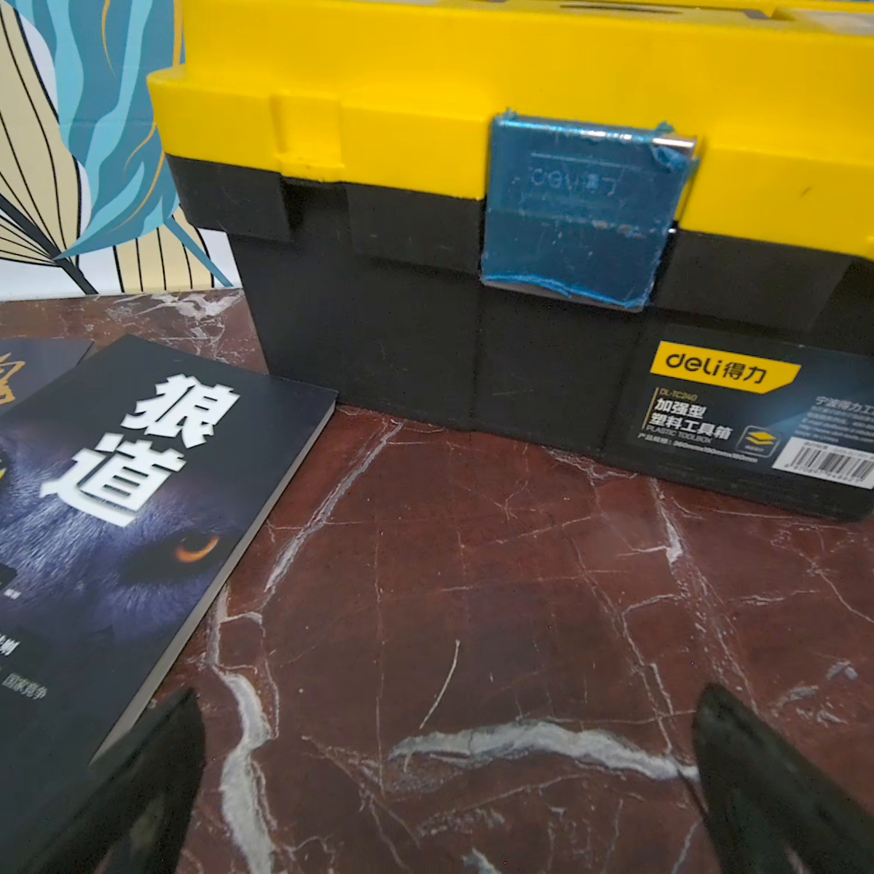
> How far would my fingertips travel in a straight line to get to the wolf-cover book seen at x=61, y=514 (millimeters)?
209 mm
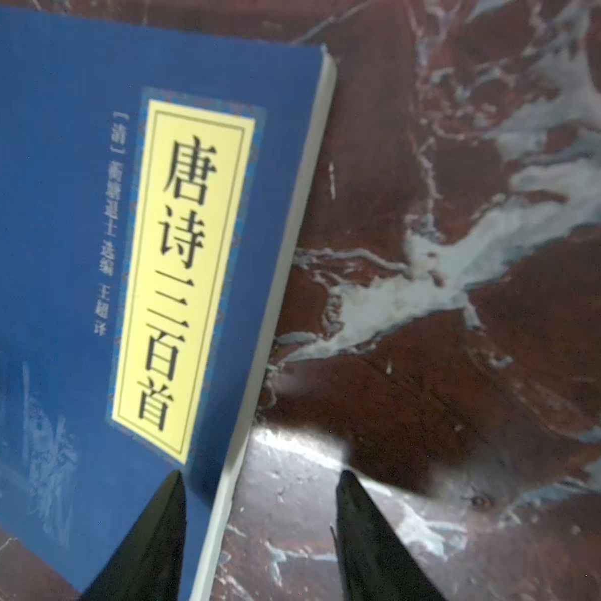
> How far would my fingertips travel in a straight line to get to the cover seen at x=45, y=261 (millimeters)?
94 mm
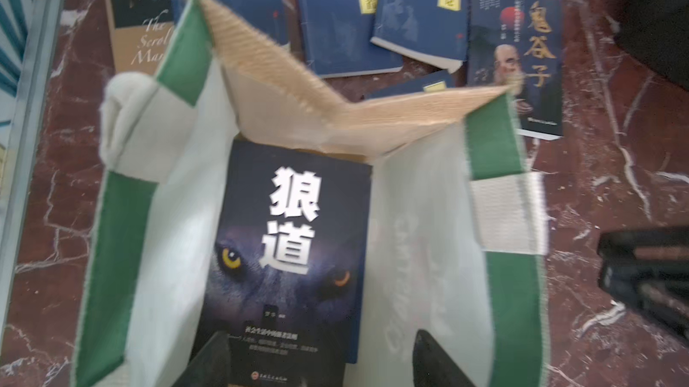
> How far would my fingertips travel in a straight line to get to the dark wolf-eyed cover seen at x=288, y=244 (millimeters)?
195 mm
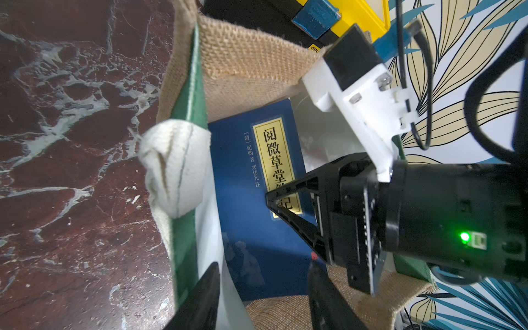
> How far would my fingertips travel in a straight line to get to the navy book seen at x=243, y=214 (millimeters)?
95 mm
